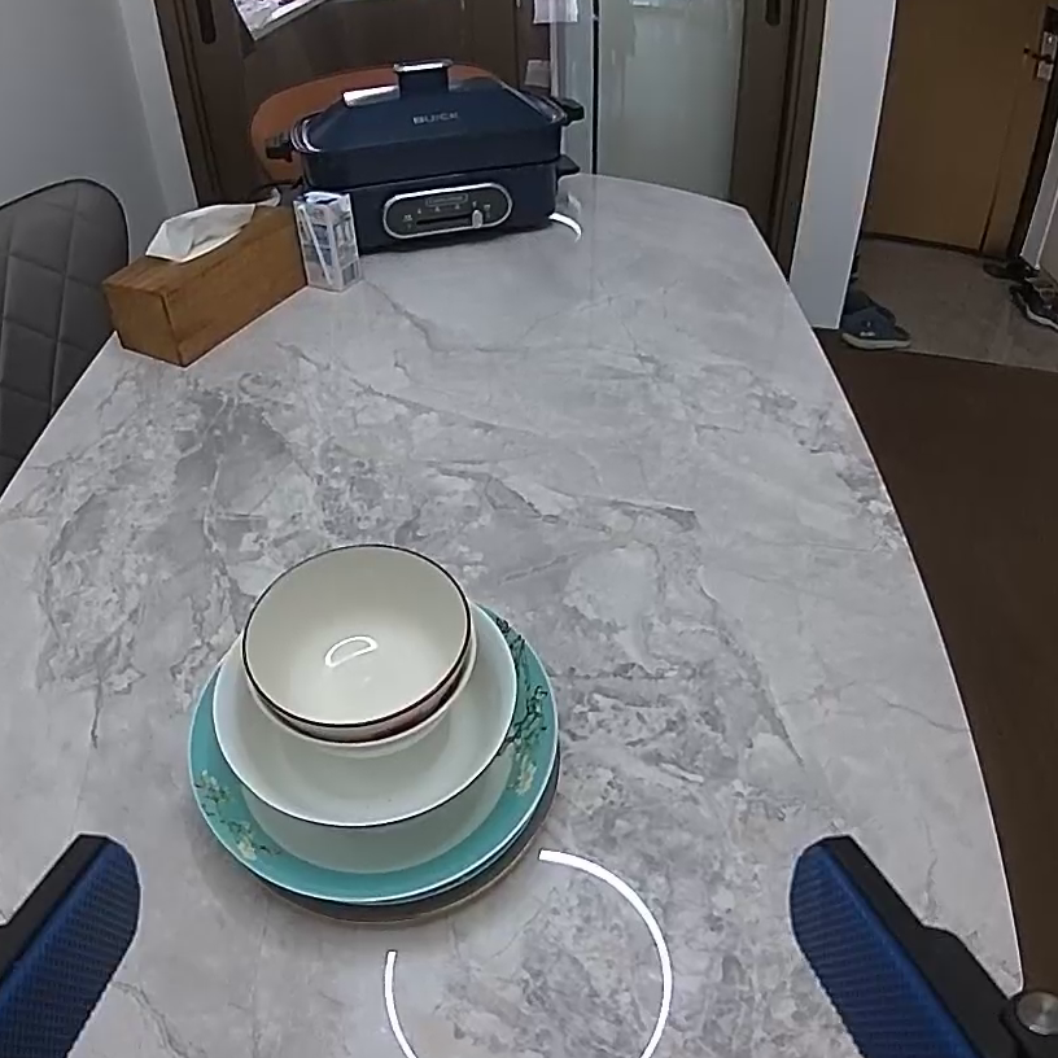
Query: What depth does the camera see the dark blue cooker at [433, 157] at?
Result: 83.4 cm.
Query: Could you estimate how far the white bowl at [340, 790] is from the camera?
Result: 38.9 cm.
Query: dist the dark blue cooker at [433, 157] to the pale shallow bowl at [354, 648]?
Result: 70.0 cm.
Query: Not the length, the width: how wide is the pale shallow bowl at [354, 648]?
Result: 12.1 cm.
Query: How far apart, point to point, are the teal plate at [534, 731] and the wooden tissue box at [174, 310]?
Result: 59.8 cm.
